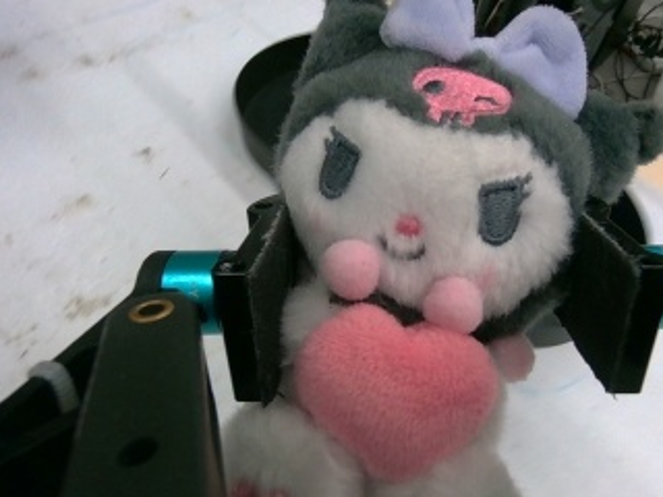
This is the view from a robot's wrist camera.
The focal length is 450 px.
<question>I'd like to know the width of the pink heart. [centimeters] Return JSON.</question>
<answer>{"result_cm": 3.3}</answer>
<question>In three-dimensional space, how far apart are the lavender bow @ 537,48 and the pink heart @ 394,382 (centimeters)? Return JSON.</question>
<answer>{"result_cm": 7.7}</answer>
